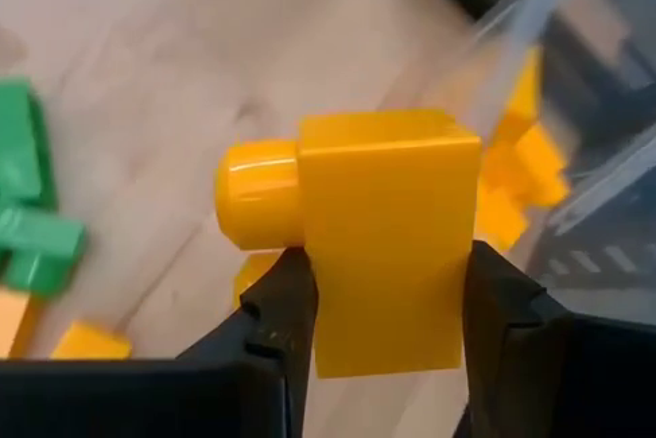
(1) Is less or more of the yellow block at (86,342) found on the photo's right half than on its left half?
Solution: less
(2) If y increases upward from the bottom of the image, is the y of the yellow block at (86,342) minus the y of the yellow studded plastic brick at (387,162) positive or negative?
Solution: negative
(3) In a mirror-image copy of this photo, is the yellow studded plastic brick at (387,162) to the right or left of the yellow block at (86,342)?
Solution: left
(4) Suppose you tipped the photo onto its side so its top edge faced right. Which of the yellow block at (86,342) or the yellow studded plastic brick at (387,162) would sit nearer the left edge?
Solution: the yellow block
